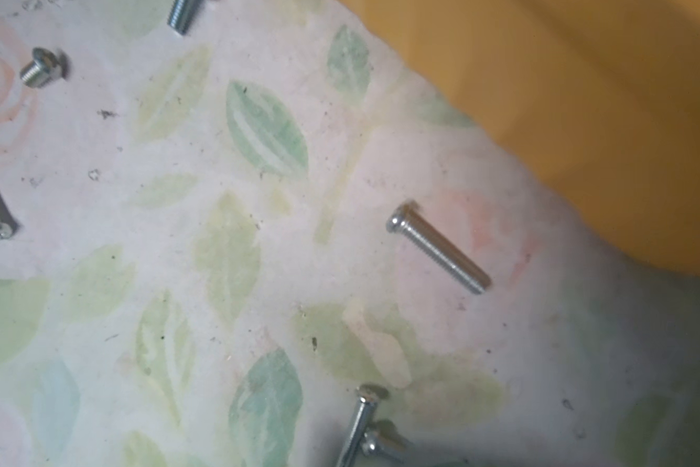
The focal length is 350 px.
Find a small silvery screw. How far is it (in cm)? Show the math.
Position in the image: (43, 71)
Edge pixels: (33, 87), (52, 53)
Size in the image = √((52 − 33)² + (87 − 53)²) = 39 px
Physical size ≈ 1.3 cm
Depth = focal length × physical size ÷ size in the image = 350 × 1.3 ÷ 39 = 11.7 cm
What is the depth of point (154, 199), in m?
0.121
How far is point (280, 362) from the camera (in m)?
0.115
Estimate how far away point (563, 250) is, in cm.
10.4
